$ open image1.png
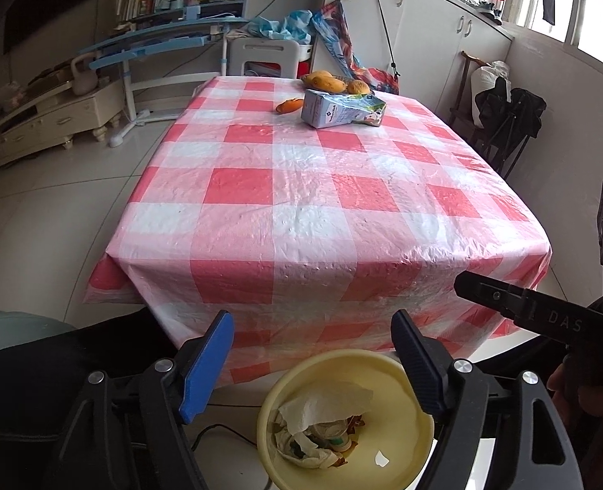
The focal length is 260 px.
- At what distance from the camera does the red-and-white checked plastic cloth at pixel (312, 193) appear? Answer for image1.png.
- Around 8.5 inches
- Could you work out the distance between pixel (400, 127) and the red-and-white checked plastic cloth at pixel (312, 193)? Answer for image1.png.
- Around 10.6 inches
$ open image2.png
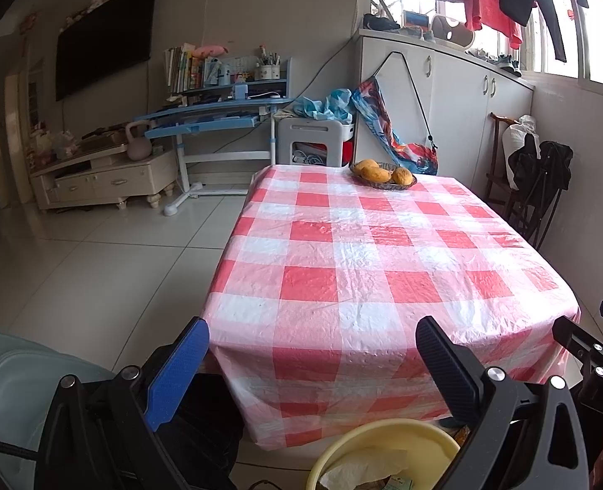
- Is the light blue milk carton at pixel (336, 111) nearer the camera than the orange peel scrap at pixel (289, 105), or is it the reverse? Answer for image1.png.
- The light blue milk carton
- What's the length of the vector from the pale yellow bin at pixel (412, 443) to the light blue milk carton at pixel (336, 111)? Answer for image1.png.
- Around 17.8 inches
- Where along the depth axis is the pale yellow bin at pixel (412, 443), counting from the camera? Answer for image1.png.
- Around 9.8 inches
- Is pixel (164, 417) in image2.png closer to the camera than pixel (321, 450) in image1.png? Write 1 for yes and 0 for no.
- 1
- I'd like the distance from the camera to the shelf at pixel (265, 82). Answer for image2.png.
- Around 48.0 inches
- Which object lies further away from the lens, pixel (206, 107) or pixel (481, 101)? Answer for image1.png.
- Pixel (481, 101)
